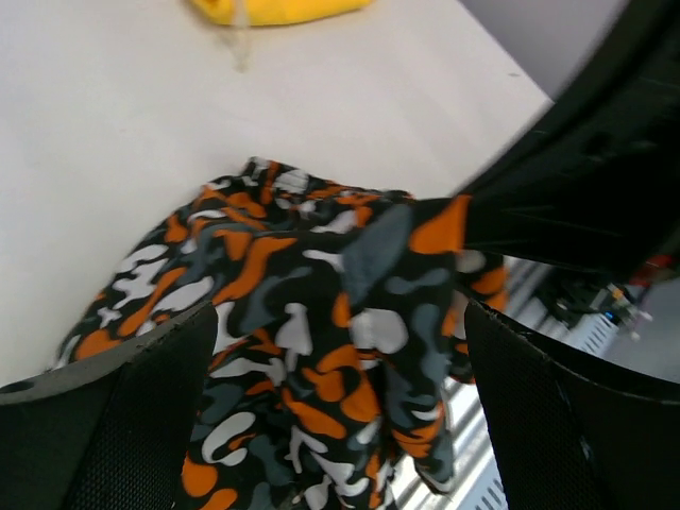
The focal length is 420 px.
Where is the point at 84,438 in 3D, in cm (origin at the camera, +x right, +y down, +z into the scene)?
(-4.6, 3.2, 7.3)

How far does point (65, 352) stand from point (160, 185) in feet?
0.58

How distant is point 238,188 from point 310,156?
0.361 feet

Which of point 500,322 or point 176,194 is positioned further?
point 176,194

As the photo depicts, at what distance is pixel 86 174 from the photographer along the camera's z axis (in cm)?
38.7

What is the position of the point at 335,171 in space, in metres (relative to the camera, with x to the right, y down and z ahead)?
(-0.006, -0.103, 0.492)

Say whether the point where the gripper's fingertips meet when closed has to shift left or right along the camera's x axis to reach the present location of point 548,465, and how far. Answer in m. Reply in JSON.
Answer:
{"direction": "right", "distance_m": 0.046}

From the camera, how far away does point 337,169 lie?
0.49 meters

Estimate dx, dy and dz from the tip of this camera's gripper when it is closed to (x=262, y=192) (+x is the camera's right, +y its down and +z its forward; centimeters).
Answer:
(-7.5, -8.3, 26.3)

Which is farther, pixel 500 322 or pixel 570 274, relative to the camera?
pixel 570 274

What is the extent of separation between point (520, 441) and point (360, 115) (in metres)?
0.50

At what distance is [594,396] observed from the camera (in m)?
0.07

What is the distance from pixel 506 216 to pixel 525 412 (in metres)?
0.09

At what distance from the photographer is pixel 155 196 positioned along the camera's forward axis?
1.325 feet

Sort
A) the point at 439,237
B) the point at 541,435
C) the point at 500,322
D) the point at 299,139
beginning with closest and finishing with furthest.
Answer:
the point at 541,435
the point at 500,322
the point at 439,237
the point at 299,139

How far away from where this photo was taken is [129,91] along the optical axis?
0.44m

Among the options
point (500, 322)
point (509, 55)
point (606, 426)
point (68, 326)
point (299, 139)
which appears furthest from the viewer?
point (509, 55)

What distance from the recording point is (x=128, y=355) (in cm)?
9.5

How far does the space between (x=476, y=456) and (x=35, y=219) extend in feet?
1.54

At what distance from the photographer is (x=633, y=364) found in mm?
532

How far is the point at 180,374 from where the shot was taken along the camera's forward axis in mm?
114

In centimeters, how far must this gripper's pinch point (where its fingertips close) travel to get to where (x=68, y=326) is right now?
29.0

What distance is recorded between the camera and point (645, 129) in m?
0.13

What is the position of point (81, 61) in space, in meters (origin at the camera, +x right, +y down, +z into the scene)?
(-0.271, -0.207, 0.429)

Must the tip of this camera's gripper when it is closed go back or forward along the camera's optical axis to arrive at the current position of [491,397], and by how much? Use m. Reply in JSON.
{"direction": "back", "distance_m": 0.029}

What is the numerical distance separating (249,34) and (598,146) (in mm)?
506

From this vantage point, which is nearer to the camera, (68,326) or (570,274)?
(68,326)
